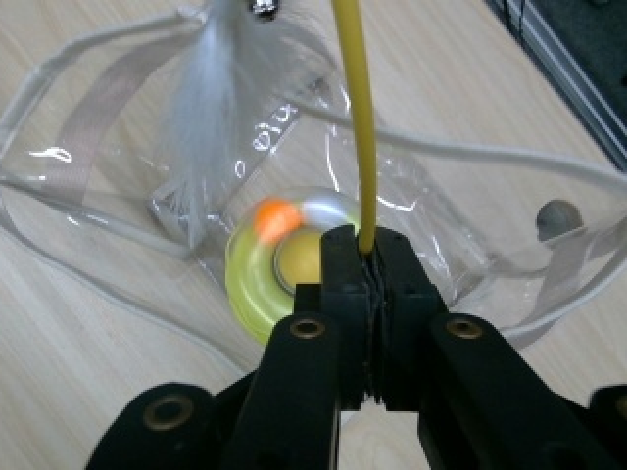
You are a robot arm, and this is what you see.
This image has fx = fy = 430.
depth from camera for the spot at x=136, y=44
269 millimeters
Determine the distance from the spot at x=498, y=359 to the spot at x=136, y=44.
285 millimeters
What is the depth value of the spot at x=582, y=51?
1127 millimeters
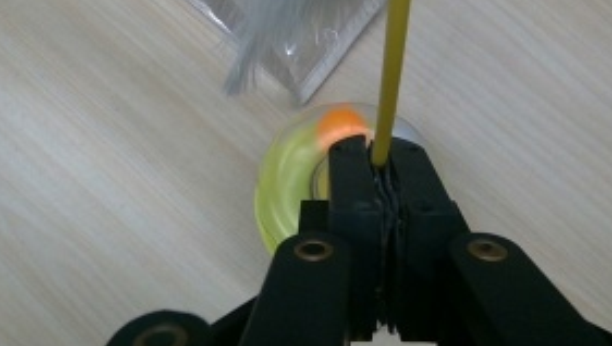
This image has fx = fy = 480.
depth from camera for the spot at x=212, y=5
303 millimeters
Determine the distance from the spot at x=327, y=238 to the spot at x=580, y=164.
273 millimeters
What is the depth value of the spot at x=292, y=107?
298 millimeters
